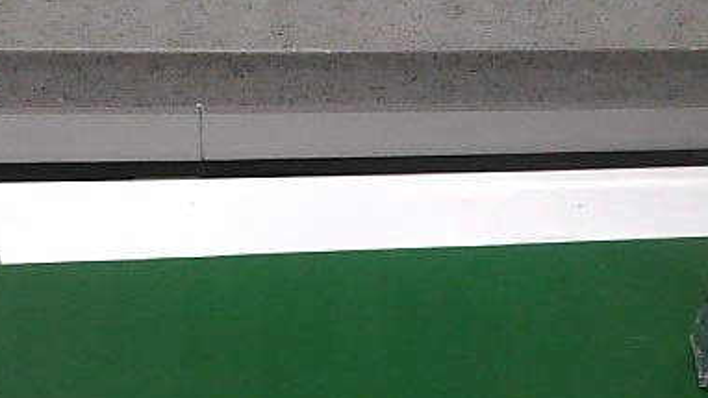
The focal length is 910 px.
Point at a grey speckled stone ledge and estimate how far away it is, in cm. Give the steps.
Position in the image: (664, 78)
Endpoints: (327, 52), (328, 106)
Apparent size = √((328 − 327)² + (106 − 52)²) = 54 px
Real size ≈ 3.5 cm
Depth = focal length × real size ÷ apparent size = 910 × 3.5 ÷ 54 = 59.0 cm
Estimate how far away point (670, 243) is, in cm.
47.0
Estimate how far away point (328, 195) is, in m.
0.605
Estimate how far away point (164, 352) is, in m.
0.395
